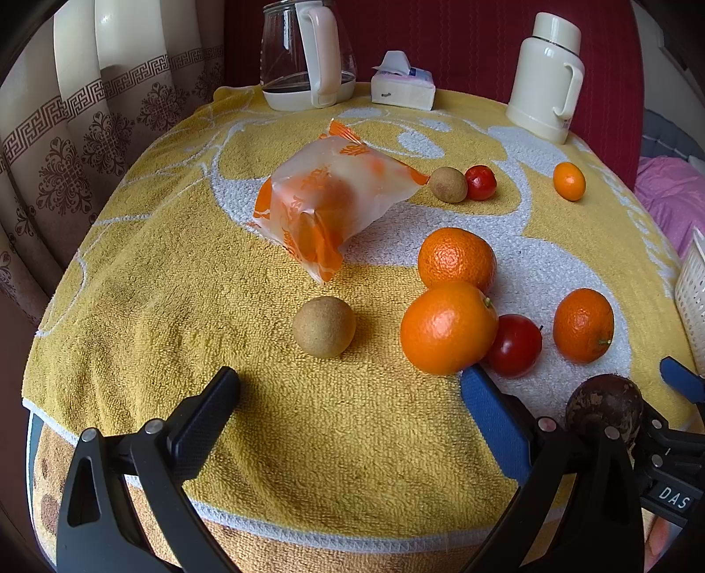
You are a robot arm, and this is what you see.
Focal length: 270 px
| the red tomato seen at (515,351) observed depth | 10 cm |
